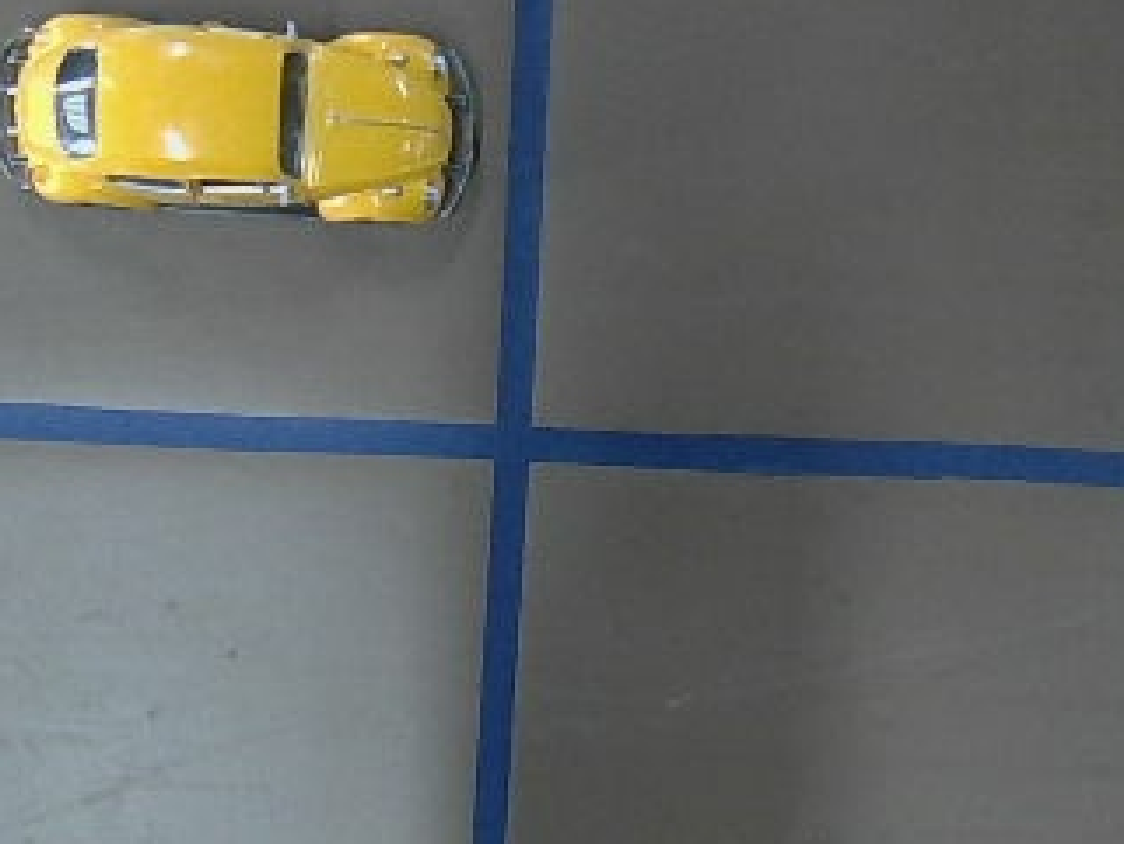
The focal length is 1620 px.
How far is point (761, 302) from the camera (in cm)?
45.8
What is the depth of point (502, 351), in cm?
46.1
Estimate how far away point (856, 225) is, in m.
0.454
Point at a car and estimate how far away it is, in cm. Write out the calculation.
Location: (138, 113)
Edges: (230, 209), (240, 30)
Span in the image = sqrt((240 - 230)^2 + (209 - 30)^2) = 179 px
Real span: about 4.4 cm
Depth = focal length * real span / span in the image = 1620 * 4.4 / 179 = 39.8 cm
